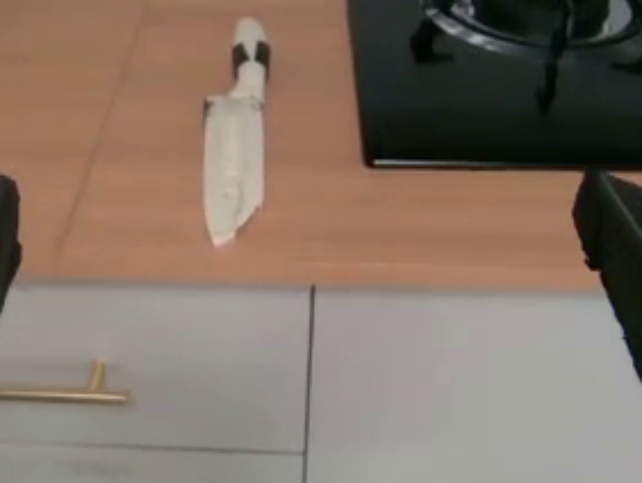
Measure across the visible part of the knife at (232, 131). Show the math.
Real size ≈ 4.0 cm
Opposite edges: (206, 130), (263, 133)
Size in the image = √((263 − 206)² + (133 − 130)²) = 57 px
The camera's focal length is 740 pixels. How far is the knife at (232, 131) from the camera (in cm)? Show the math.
Depth = focal length × real size ÷ size in the image = 740 × 4.0 ÷ 57 = 51.9 cm
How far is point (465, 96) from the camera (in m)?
0.557
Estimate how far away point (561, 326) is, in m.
0.465
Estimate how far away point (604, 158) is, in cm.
49.8
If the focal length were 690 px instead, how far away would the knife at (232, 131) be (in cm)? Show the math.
Depth = focal length × real size ÷ size in the image = 690 × 4.0 ÷ 57 = 48.4 cm
